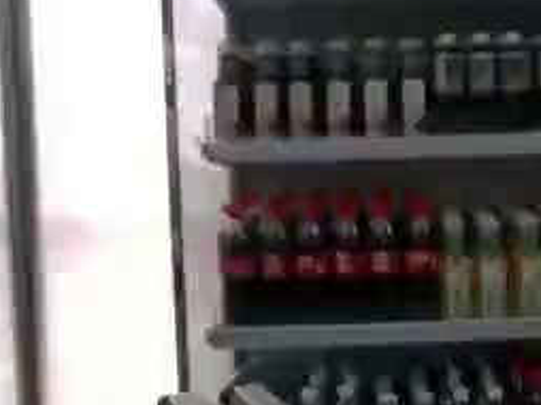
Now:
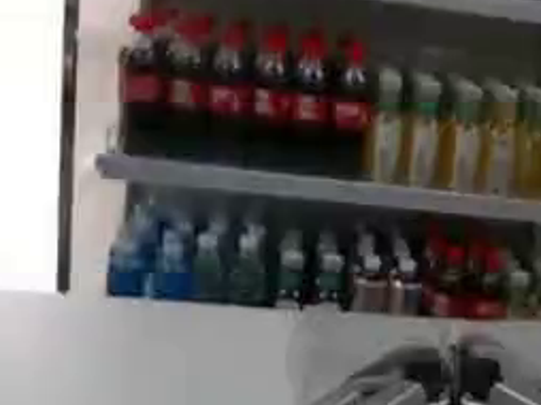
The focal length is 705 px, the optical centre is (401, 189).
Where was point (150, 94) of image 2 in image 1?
[245, 271]
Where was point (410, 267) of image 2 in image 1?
[497, 394]
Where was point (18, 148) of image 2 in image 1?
[138, 326]
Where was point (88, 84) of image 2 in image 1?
[194, 269]
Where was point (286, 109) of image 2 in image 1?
[363, 266]
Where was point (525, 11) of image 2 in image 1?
out of view
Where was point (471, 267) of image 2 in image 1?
out of view
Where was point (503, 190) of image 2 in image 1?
out of view
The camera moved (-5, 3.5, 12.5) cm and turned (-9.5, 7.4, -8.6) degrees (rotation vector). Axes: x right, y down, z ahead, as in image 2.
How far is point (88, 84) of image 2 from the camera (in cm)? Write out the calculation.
Match in image 1: (194, 269)
Lens distortion: small
With the camera's turn undone = (194, 269) rotated by (9.5, -7.4, 8.6) degrees = (90, 113)
Disparity in y = 113 - 84 = 29 px
Pixels from centre = 113 - 189 = -76 px
Depth = (focal length * move down - pixels from centre * move ahead) / disparity = (705 * 3.5 - (-76) * 12.5) / 29 = (2467.5 - (-950)) / 29 = 3417.5 / 29 = 117.8 cm
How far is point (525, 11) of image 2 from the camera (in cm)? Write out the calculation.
Match in image 1: out of view, so can't triangulate
Estimated depth: about 121.8 cm
